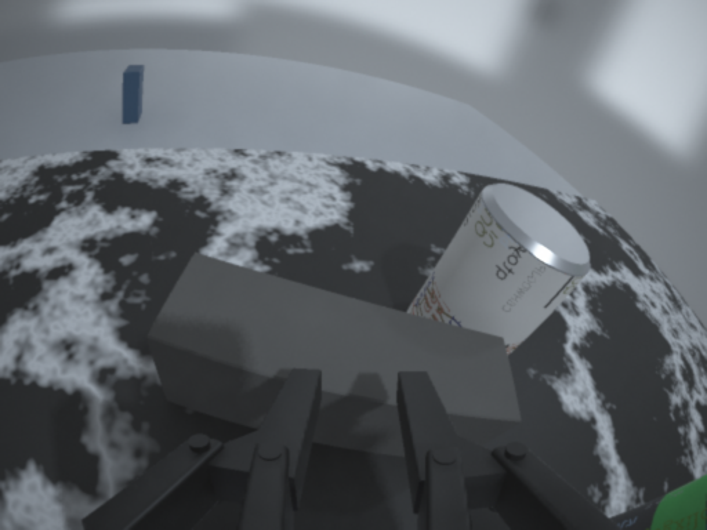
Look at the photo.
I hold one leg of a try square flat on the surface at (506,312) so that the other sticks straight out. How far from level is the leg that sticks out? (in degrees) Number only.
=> 0
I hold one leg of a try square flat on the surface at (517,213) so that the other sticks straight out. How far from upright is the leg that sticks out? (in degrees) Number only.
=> 0
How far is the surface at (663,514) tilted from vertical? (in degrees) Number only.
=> 0
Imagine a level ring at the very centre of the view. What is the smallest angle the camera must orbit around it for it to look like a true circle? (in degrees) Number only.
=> 50
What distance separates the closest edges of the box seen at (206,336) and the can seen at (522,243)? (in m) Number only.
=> 0.005
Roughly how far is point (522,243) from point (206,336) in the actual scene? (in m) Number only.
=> 0.137
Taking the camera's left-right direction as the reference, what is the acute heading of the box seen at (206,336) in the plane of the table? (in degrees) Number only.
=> 5
